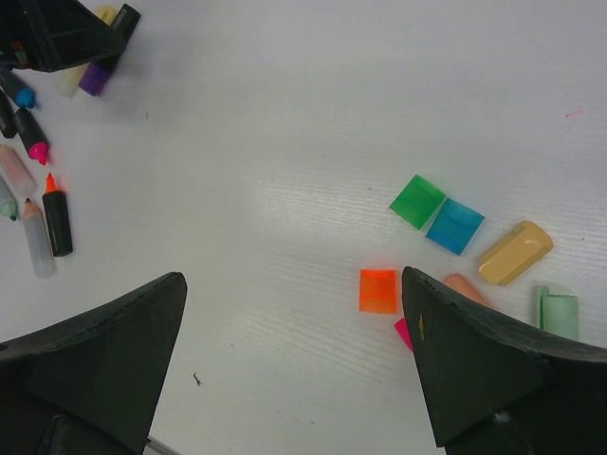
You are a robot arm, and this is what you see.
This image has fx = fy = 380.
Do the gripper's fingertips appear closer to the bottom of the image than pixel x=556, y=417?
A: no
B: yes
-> A: no
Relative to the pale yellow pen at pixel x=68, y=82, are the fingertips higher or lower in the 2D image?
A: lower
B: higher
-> A: lower
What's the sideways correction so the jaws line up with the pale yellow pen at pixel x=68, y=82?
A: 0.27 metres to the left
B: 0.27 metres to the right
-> A: 0.27 metres to the left
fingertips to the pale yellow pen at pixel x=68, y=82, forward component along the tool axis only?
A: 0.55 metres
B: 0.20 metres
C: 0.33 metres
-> C: 0.33 metres
